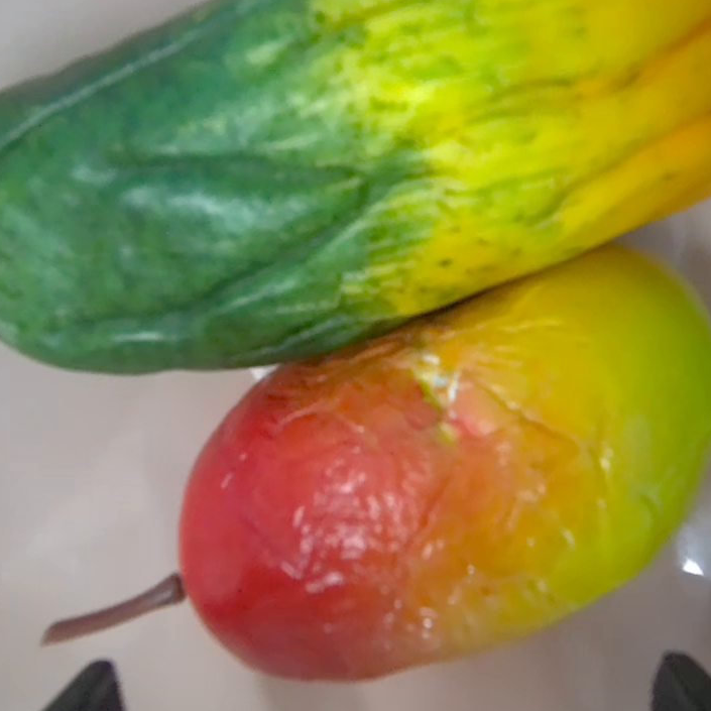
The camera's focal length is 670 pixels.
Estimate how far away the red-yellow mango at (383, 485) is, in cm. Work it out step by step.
Actual span ≈ 4.0 cm
Edges: (334, 354), (448, 658)
Span in pixels = √((448 − 334)² + (658 − 354)²) = 325 px
Depth = focal length × actual span / span in pixels = 670 × 4.0 / 325 = 8.2 cm
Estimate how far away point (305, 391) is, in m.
0.088
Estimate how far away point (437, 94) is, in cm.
6.9
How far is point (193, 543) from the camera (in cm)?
9.2
